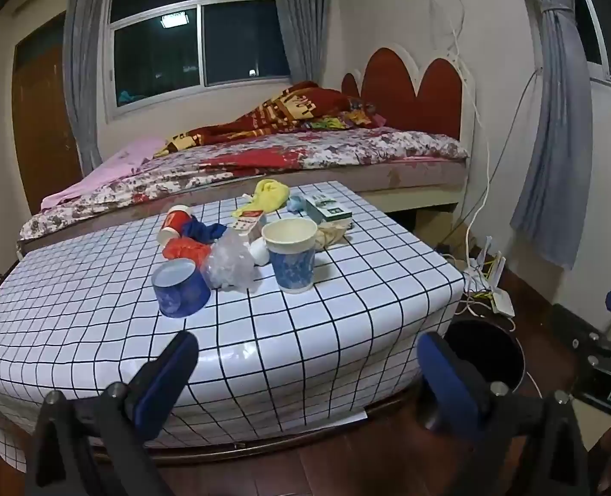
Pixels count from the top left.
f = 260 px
Prompt: depth from camera for the surface at 136,228
Answer in centimeters. Round it.
Response: 60

Prompt: depth from camera for the surface at 188,59
Answer in centimeters. Round it.
Response: 162

Prompt: depth from camera for the surface at 112,339
Answer in centimeters. Round it.
Response: 27

Prompt: depth from camera for the surface at 312,297
Answer in centimeters. Round it.
Response: 34

